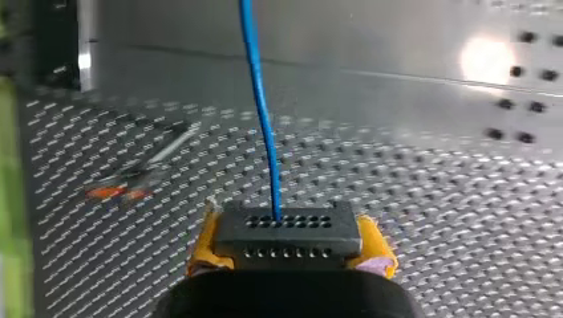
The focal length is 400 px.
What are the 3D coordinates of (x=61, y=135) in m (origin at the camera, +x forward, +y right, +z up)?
(0.437, -0.241, 0.038)

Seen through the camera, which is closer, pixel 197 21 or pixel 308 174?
pixel 197 21

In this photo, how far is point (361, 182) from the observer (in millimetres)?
423

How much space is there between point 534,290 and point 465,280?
7.6cm

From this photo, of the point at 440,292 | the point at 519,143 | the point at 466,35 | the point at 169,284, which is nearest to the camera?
the point at 466,35

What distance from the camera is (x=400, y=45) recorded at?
372 mm

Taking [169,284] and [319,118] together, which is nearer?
[319,118]

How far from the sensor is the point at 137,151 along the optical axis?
0.435 metres

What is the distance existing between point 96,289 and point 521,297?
504 mm

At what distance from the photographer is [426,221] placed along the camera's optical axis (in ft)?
1.411

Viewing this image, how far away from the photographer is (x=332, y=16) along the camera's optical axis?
37.0 cm

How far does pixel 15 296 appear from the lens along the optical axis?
52.0 cm

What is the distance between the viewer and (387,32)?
37.0 cm

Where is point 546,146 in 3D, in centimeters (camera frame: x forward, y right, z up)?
(39.1, 25.6, 2.3)

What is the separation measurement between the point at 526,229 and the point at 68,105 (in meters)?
0.501

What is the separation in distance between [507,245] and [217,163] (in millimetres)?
325

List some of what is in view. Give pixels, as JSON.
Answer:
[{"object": "dark grey rectangular connector", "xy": [288, 228]}, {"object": "thin blue cable", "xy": [259, 100]}]

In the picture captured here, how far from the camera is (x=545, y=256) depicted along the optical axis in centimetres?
43.0
